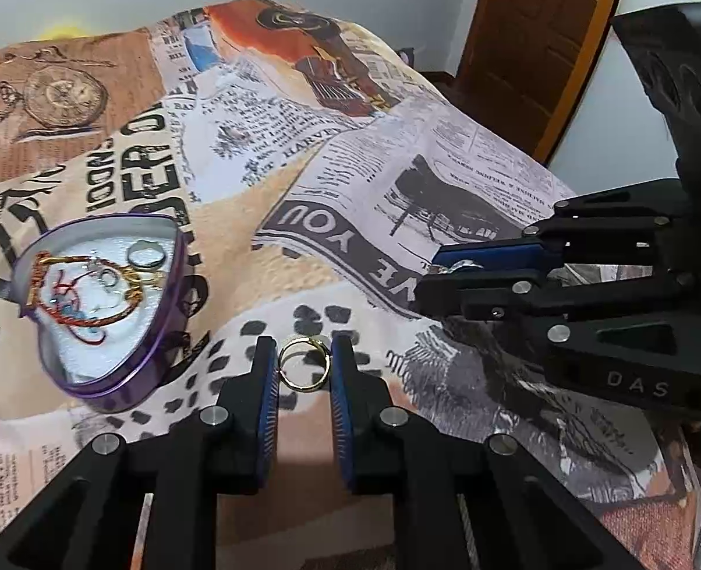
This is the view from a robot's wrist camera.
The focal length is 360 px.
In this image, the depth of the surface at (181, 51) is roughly 48 centimetres.
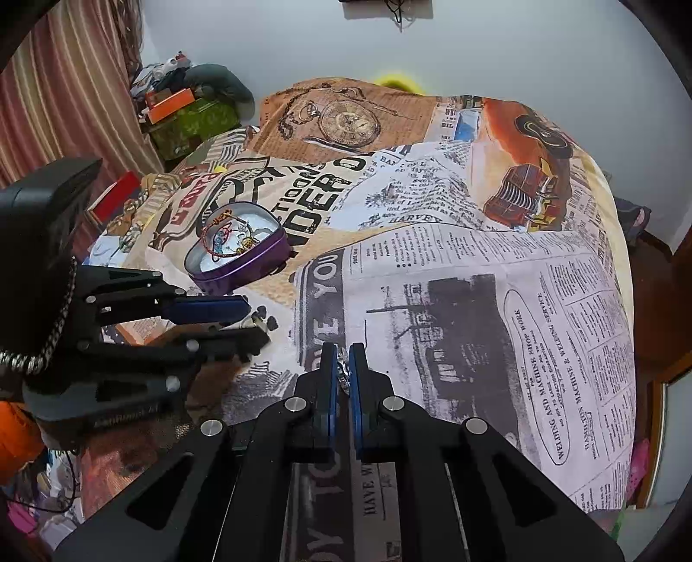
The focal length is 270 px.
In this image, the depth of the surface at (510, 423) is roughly 12 centimetres.
